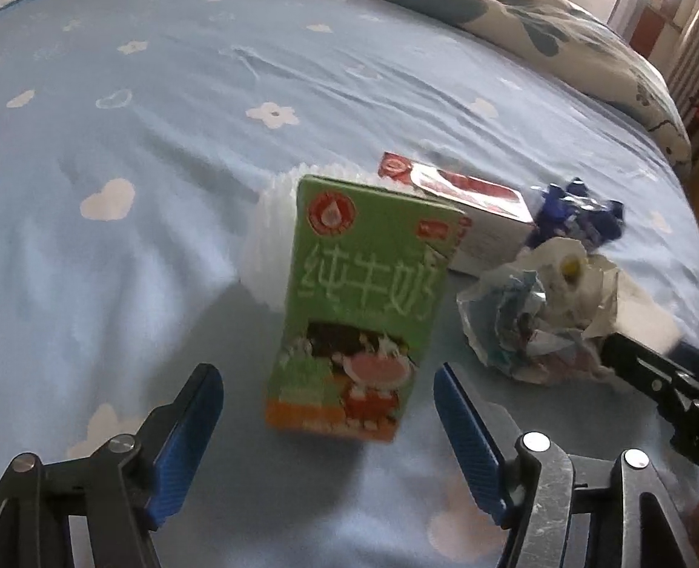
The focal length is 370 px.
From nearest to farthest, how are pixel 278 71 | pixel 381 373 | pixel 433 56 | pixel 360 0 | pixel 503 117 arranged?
pixel 381 373 < pixel 278 71 < pixel 503 117 < pixel 433 56 < pixel 360 0

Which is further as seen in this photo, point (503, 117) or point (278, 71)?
point (503, 117)

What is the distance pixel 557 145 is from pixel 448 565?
1.310 feet

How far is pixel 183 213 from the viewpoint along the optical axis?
18.1 cm

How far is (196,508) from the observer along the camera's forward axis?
3.84 inches

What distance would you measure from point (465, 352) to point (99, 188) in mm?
216

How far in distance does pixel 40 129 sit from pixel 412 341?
0.30 meters

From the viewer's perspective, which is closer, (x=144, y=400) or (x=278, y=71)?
(x=144, y=400)

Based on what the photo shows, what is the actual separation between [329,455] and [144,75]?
1.110 feet

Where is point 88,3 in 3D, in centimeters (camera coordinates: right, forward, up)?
(-47.4, 41.3, 52.1)

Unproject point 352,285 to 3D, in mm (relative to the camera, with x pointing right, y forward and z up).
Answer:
(1, 101, 0)

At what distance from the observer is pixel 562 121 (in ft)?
1.32

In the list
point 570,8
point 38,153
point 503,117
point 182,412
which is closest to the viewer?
point 182,412

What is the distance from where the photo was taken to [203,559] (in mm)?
86

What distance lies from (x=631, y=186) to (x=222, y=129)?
426mm

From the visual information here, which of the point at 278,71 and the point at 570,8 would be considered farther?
the point at 570,8

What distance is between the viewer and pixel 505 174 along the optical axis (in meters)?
0.28

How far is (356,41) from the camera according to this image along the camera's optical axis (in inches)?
15.68

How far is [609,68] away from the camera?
0.54 meters

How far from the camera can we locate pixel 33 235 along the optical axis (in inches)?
5.81

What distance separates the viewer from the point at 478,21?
1.923ft

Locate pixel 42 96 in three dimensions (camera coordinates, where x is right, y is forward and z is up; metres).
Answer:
(-0.281, 0.224, 0.172)

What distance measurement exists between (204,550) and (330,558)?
40 millimetres
